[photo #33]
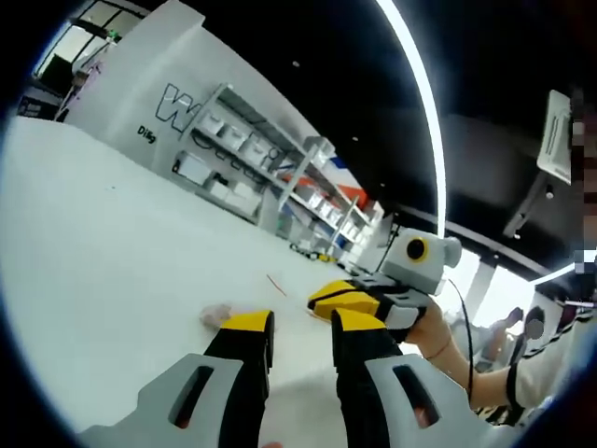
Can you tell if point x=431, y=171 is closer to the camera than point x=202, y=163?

No.

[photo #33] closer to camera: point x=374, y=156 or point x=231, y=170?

It looks like point x=231, y=170 is nearer.

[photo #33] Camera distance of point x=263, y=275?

Maybe 0.45 m.

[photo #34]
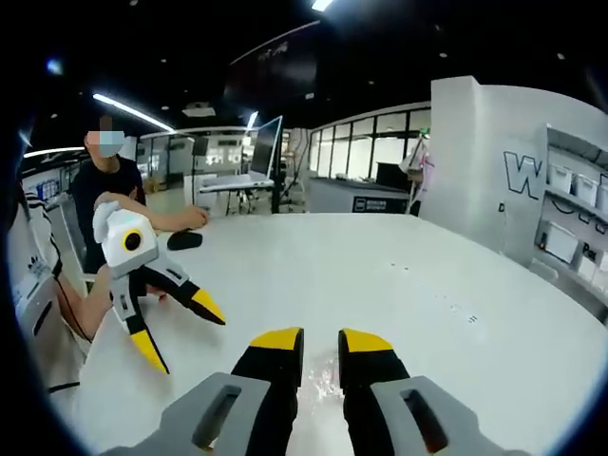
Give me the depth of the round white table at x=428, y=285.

0.38 m or so.

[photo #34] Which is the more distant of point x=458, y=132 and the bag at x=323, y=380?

Point x=458, y=132, I'd say.

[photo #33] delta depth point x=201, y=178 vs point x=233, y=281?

Just about 2.22 m.

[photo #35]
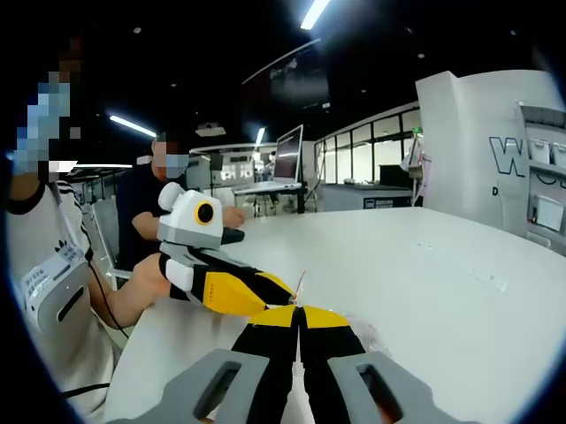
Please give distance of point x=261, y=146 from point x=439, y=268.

~5.41 m

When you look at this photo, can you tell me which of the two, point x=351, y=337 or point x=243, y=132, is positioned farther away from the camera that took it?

Point x=243, y=132 is the farther one.

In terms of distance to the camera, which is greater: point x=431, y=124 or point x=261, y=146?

Point x=261, y=146, it's more distant.

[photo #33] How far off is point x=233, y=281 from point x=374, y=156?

Just about 4.15 m.

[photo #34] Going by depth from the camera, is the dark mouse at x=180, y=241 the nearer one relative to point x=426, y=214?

Yes.

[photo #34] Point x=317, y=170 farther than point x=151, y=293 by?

My estimate is 5.55 m.

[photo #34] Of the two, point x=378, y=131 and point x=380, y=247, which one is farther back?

My answer is point x=378, y=131.

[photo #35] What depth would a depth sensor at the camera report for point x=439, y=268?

Close to 0.29 m.

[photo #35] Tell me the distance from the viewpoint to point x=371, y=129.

I'd say 4.13 m.

